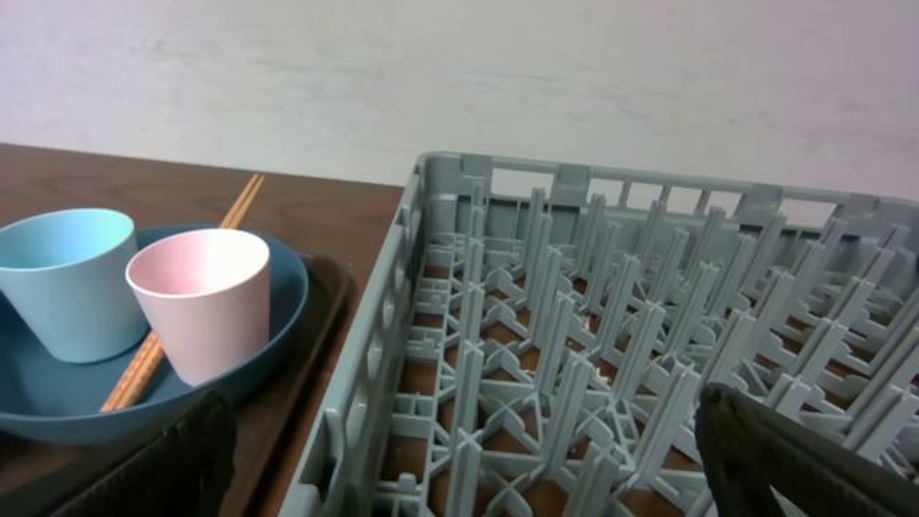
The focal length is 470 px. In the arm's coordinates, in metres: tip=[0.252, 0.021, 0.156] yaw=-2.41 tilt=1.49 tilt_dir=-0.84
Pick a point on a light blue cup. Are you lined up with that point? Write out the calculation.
Light blue cup: at (68, 249)
Spot straight below the gripper: below the picture
Gap right in the picture ≈ -0.254 m
Gap up in the picture ≈ 0.200 m
Picture right, in the arm's axes = (cos(yaw), sin(yaw)) = (cos(-2.41), sin(-2.41)) = (-0.744, -0.668)
Picture up, in the arm's axes = (-sin(yaw), cos(yaw)) = (0.668, -0.744)
Move = gap right · picture right + gap up · picture up = -0.254 · (-0.744, -0.668) + 0.200 · (0.668, -0.744) = (0.323, 0.021) m
Goal = tip + move = (0.252, 0.021) + (0.323, 0.021) = (0.575, 0.042) m
Length of the move = √(0.323² + 0.021²) = 0.324 m
Lined up (within 0.02 m)? 0.324 ≥ 0.02, so no
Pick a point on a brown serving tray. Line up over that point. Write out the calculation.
Brown serving tray: at (30, 458)
Spot straight below the gripper: below the picture
Gap right in the picture ≈ -0.225 m
Gap up in the picture ≈ 0.098 m
Picture right, in the arm's axes = (cos(yaw), sin(yaw)) = (cos(-2.41), sin(-2.41)) = (-0.744, -0.668)
Picture up, in the arm's axes = (-sin(yaw), cos(yaw)) = (0.668, -0.744)
Move = gap right · picture right + gap up · picture up = -0.225 · (-0.744, -0.668) + 0.098 · (0.668, -0.744) = (0.233, 0.077) m
Goal = tip + move = (0.252, 0.021) + (0.233, 0.077) = (0.485, 0.098) m
Length of the move = √(0.233² + 0.077²) = 0.245 m
Already lined up (within 0.02 m)? 0.245 ≥ 0.02, so no
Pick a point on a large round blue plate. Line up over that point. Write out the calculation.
Large round blue plate: at (52, 389)
Spot straight below the gripper: below the picture
Gap right in the picture ≈ -0.246 m
Gap up in the picture ≈ 0.143 m
Picture right, in the arm's axes = (cos(yaw), sin(yaw)) = (cos(-2.41), sin(-2.41)) = (-0.744, -0.668)
Picture up, in the arm's axes = (-sin(yaw), cos(yaw)) = (0.668, -0.744)
Move = gap right · picture right + gap up · picture up = -0.246 · (-0.744, -0.668) + 0.143 · (0.668, -0.744) = (0.279, 0.058) m
Goal = tip + move = (0.252, 0.021) + (0.279, 0.058) = (0.531, 0.079) m
Length of the move = √(0.279² + 0.058²) = 0.285 m
Already lined up (within 0.02 m)? 0.285 ≥ 0.02, so no
